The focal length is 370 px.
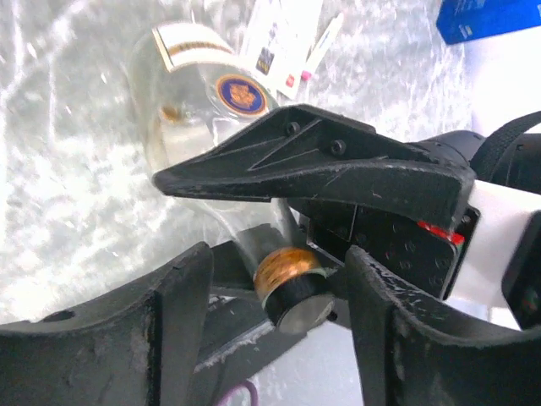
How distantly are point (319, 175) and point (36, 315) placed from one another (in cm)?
27.1

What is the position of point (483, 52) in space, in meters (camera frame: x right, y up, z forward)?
(0.444, 0.312, 0.728)

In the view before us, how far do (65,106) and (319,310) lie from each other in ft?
0.84

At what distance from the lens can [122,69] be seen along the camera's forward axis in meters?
0.31

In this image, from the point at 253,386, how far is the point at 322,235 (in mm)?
315

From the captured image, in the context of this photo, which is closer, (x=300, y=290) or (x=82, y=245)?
(x=300, y=290)

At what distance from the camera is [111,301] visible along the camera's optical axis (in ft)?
0.29

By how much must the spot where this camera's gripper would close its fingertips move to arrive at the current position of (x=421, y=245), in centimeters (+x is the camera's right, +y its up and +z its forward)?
(6.2, 0.0, 0.4)

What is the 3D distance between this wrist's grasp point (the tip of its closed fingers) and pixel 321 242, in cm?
5.1

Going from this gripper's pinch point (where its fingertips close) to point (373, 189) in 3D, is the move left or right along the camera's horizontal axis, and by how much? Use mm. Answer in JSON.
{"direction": "right", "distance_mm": 36}

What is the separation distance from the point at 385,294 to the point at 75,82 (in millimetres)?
295

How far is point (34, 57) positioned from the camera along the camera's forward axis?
0.899 ft

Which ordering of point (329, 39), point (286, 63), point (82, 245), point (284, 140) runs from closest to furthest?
point (284, 140), point (82, 245), point (286, 63), point (329, 39)

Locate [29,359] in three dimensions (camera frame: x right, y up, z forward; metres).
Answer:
(-0.032, -0.021, 0.050)

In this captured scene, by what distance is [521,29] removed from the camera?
536 millimetres

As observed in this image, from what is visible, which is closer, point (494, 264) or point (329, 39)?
point (494, 264)

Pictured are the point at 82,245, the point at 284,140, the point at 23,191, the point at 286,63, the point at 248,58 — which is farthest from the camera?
the point at 286,63

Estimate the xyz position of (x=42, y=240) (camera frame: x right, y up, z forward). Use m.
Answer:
(-0.175, -0.029, 0.290)

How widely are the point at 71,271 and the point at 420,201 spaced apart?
0.929 ft

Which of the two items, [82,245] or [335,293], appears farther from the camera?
[82,245]

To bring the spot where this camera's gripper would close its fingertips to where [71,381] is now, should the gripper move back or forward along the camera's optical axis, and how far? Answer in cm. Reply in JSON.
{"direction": "back", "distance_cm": 9.0}

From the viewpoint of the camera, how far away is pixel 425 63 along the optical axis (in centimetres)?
59.7

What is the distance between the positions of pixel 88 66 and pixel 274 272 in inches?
9.80

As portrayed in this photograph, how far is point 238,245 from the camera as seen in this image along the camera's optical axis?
0.16 m

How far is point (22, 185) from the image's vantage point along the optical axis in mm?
278

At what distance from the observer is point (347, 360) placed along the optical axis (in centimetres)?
54.2

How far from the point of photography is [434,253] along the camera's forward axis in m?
0.15
